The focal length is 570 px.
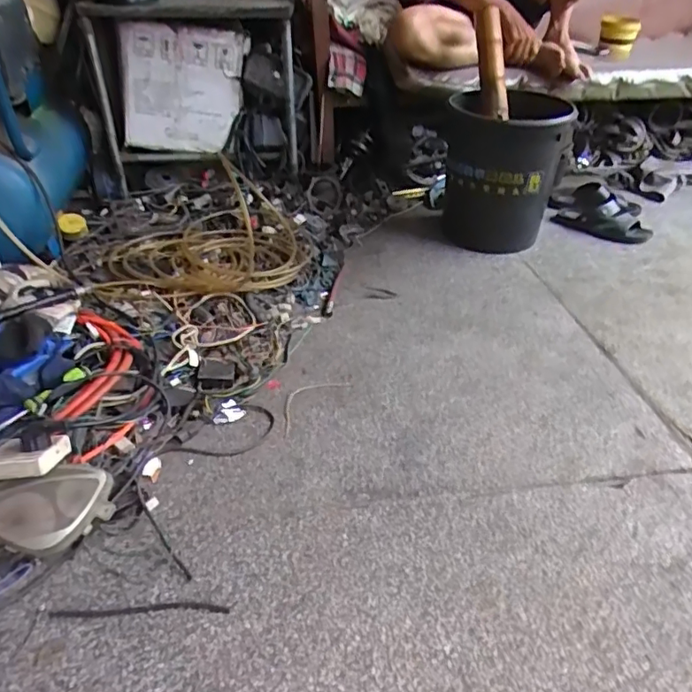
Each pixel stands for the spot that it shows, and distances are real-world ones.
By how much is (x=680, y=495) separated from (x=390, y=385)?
50.7 cm

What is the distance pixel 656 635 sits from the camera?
71.7cm

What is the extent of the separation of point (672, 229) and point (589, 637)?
4.780 ft

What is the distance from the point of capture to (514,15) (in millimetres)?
1725

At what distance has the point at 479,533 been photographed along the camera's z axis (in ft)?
2.727

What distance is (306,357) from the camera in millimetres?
1146

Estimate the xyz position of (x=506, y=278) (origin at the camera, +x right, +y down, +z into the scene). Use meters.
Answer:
(0.406, -0.171, 1.438)

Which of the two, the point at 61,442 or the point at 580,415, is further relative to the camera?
the point at 580,415

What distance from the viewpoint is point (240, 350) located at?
1121 mm

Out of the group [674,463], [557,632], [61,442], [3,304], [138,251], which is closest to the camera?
[557,632]

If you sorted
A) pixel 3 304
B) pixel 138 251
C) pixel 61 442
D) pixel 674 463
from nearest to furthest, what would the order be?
1. pixel 61 442
2. pixel 674 463
3. pixel 3 304
4. pixel 138 251

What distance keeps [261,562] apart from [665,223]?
5.432ft

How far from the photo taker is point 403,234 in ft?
5.322

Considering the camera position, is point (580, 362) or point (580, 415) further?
point (580, 362)

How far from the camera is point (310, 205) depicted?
1.719 metres

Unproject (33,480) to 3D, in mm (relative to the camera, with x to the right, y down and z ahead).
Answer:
(-431, 186, 784)

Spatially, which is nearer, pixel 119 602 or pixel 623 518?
pixel 119 602

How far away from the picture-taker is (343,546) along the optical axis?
2.654ft

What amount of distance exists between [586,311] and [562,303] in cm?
5.5

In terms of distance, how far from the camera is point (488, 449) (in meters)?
0.968

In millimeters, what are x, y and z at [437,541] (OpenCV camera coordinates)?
(132, 281, 820)

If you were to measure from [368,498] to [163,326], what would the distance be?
54.3cm

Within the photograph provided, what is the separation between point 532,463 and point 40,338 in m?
0.899
